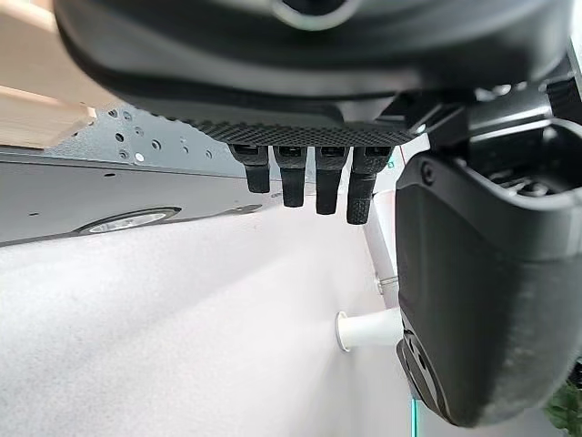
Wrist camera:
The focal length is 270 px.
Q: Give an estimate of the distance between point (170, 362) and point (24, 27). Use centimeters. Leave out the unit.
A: 74.1
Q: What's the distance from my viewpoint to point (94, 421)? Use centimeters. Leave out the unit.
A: 51.6
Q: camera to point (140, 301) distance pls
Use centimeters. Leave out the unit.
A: 66.3
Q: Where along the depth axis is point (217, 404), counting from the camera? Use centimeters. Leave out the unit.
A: 78.7
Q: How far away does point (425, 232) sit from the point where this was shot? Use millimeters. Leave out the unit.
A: 77
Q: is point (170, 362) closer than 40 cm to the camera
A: No
